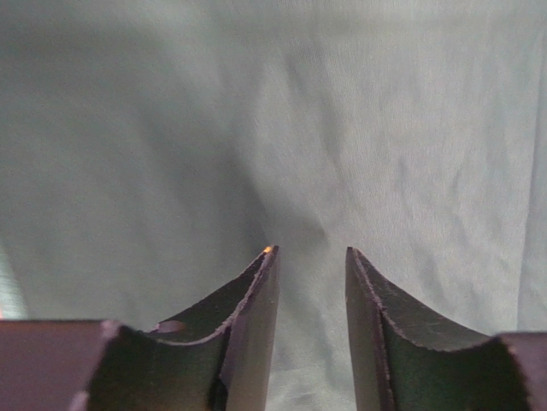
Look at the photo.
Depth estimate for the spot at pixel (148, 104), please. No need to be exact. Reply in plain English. Depth: 5in.
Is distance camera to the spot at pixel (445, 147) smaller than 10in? Yes
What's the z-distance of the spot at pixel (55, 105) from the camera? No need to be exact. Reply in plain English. I'd say 5in.
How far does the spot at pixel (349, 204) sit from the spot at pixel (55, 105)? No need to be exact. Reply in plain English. The distance is about 5in.
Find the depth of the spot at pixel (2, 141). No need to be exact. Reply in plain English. Approximately 5in.
